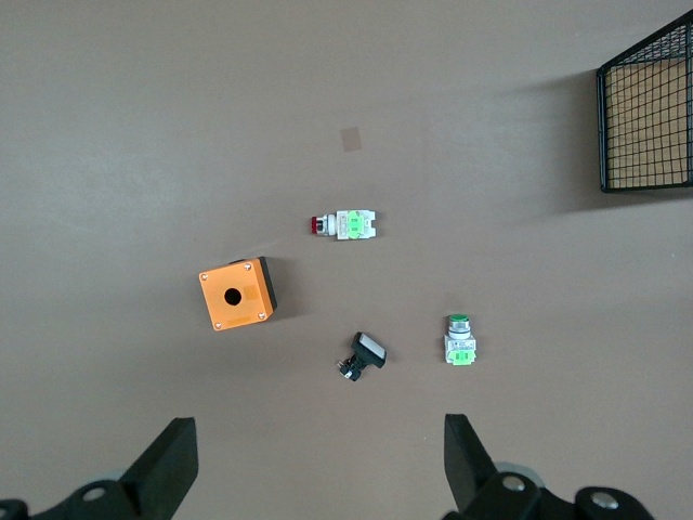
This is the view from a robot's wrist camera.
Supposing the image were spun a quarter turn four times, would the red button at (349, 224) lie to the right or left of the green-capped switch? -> left
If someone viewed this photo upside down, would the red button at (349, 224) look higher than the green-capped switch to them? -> no
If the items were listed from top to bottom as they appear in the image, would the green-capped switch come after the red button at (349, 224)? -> yes
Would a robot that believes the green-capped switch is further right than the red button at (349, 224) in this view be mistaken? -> no
